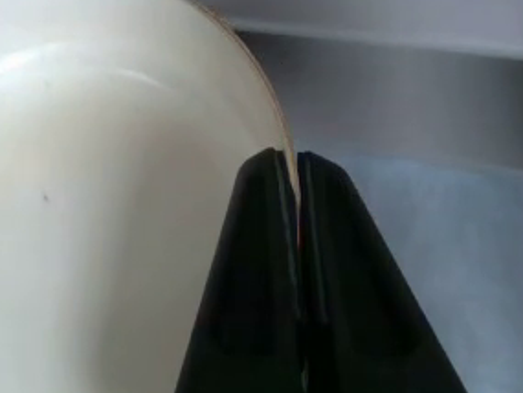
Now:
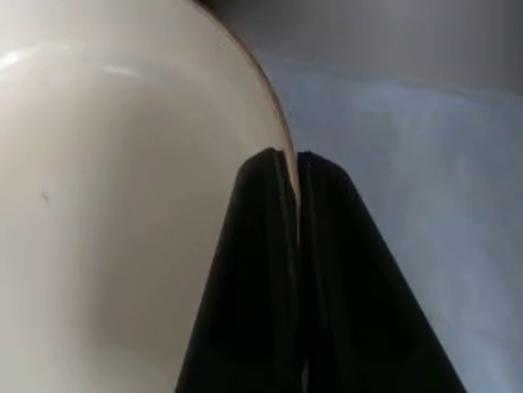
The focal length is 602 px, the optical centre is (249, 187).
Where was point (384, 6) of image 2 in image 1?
[401, 94]
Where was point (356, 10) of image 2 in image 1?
[377, 97]
